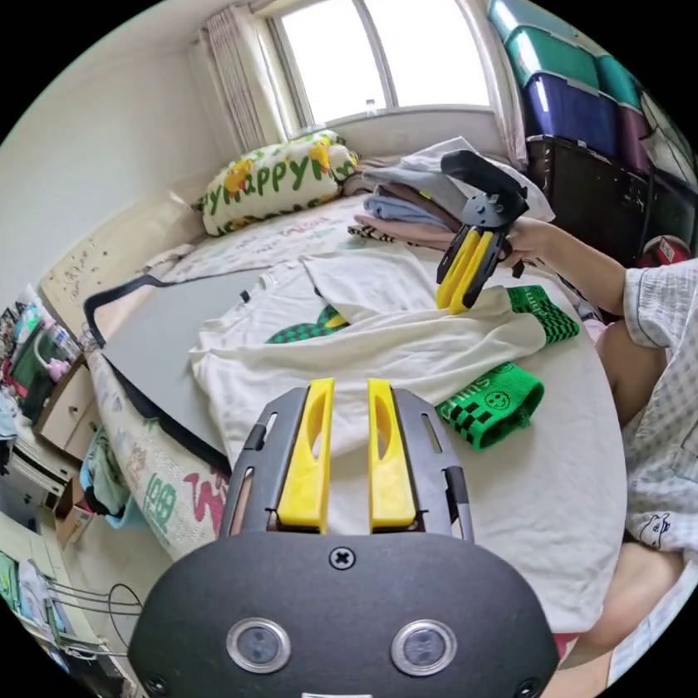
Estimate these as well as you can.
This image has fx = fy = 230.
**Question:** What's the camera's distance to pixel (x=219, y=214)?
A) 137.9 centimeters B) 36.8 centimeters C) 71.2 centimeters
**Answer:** A

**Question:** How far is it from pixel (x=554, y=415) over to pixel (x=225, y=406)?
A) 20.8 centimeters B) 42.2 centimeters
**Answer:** B

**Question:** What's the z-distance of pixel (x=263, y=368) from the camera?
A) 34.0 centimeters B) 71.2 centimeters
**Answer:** A

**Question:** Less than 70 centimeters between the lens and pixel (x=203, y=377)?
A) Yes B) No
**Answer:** A

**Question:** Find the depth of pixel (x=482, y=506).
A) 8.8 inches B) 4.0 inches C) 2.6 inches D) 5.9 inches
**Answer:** D

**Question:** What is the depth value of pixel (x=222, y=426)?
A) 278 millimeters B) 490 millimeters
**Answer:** A

